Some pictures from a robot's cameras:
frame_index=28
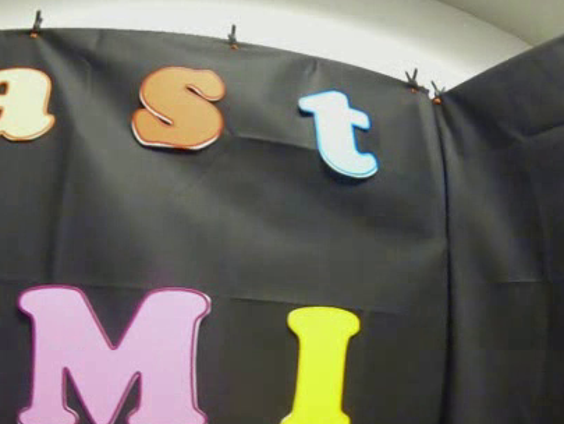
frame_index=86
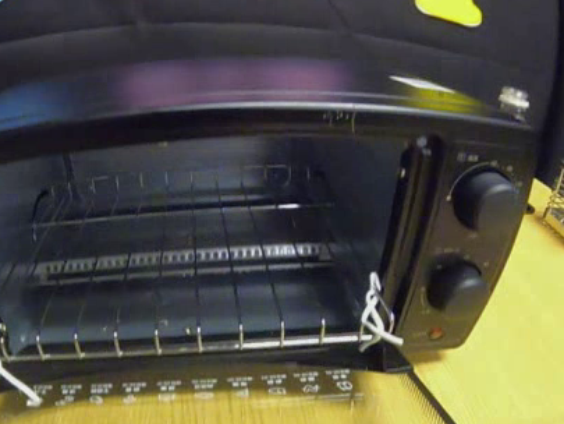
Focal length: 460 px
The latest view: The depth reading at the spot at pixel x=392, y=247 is 10.2 inches.
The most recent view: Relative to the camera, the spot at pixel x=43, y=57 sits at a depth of 23.8 inches.
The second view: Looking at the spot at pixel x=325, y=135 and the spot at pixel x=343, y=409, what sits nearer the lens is the spot at pixel x=325, y=135.
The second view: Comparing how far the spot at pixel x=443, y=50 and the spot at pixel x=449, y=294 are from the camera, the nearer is the spot at pixel x=449, y=294.
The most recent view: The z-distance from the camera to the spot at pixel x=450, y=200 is 9.5 inches.
